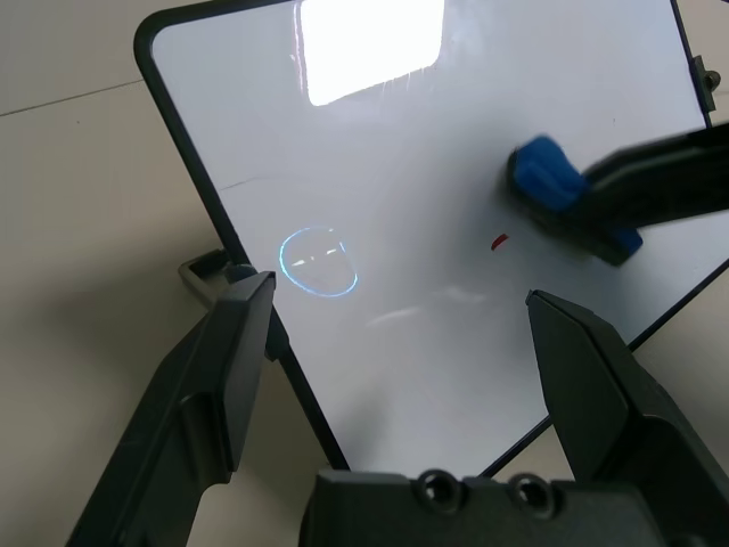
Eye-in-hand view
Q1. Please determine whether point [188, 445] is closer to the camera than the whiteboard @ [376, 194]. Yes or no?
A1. yes

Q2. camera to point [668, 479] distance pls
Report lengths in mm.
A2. Roughly 73 mm from the viewpoint.

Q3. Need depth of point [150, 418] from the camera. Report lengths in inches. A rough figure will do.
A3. I'd say 3 in.

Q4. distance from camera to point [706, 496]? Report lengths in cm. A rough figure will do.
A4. Approximately 7 cm.

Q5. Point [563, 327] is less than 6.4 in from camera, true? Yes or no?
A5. yes

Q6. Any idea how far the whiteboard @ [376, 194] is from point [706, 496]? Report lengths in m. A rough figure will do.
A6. Estimated: 0.13 m.

